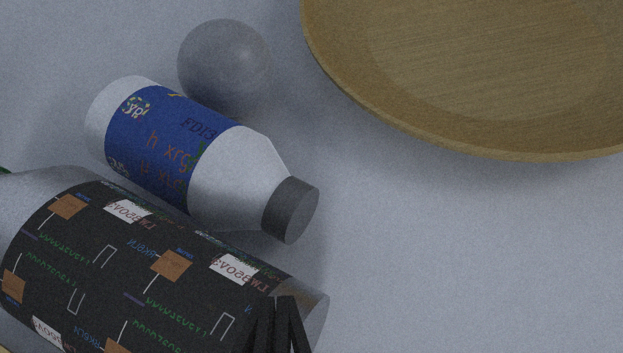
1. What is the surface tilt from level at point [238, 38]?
Approximately 25 degrees
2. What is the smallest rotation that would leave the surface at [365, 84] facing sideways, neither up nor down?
Approximately 69 degrees
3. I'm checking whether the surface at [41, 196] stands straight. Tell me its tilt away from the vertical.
Approximately 76 degrees
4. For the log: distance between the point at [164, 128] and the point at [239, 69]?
Approximately 55 mm
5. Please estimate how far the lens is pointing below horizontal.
Approximately 56 degrees
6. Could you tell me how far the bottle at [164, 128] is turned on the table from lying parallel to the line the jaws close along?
Approximately 34 degrees
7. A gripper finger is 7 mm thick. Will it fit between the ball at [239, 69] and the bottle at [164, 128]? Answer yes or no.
No
